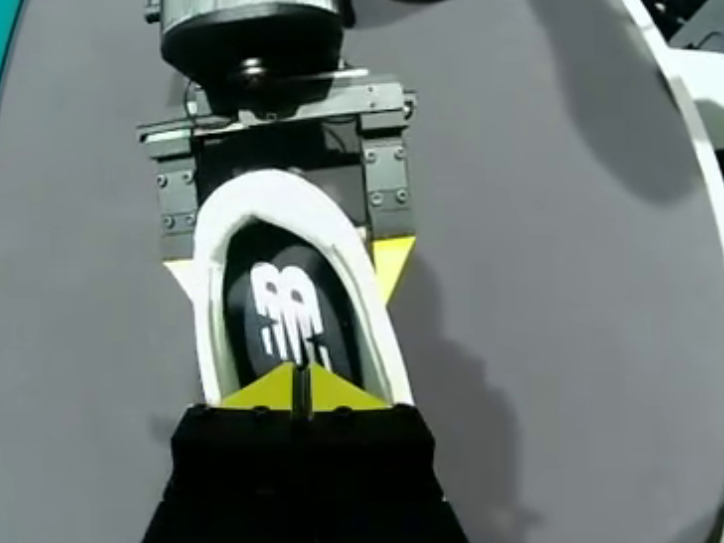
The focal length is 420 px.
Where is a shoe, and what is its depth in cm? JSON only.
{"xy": [285, 289], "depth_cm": 19.7}
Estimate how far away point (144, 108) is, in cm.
27.6
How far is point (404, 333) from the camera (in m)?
0.235
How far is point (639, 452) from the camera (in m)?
0.204
